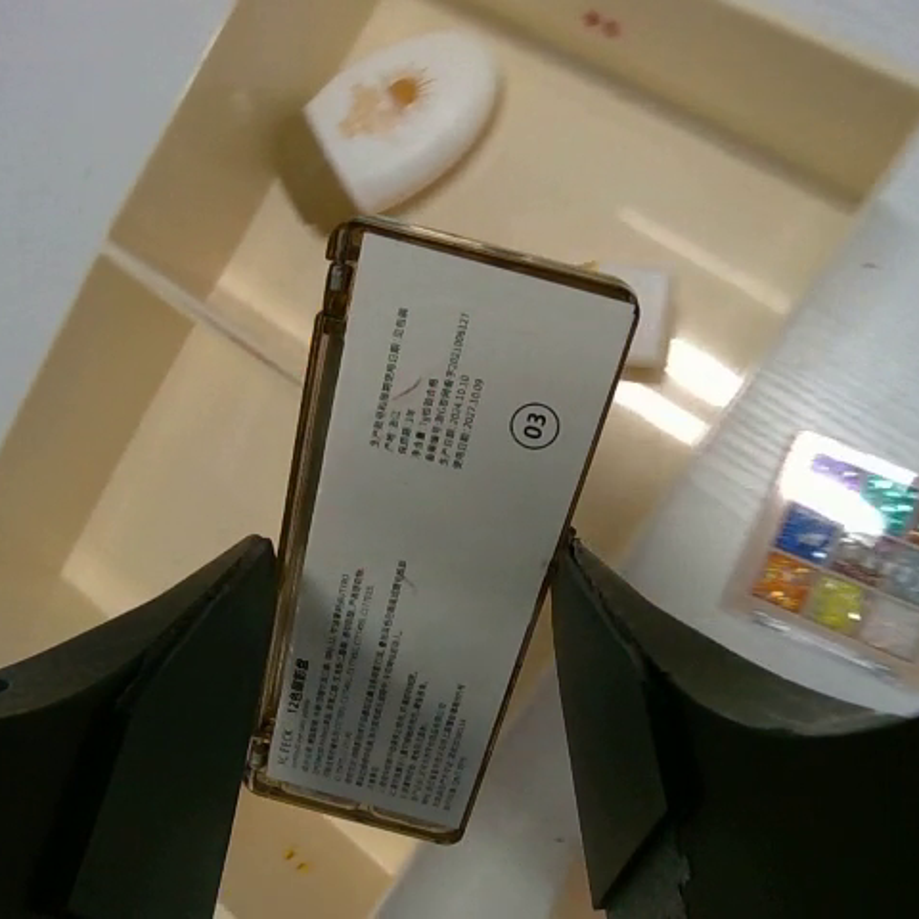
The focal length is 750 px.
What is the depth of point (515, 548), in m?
0.13
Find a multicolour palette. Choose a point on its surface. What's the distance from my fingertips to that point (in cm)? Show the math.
Where the fingertips would meet: at (414, 554), depth ≈ 14.9 cm
Multicolour palette: at (864, 554), depth ≈ 26.1 cm
Forward = object depth − fingertip depth = 26.1 − 14.9 = 11.2 cm
Right of the fingertips ≈ 15.3 cm
Down from the fingertips ≈ 1.3 cm
Distance = √(forward² + right² + down²) = √(11.2² + 15.3² + 1.3²) = 19.0 cm
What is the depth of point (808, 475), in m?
0.27
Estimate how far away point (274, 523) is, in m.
0.33
